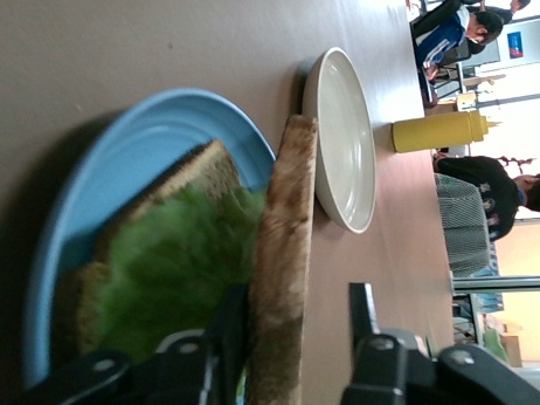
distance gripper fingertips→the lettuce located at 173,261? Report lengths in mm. 58 mm
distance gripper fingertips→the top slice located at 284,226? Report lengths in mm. 36 mm
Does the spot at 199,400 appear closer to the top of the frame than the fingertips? no
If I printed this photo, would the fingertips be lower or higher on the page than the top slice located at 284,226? lower
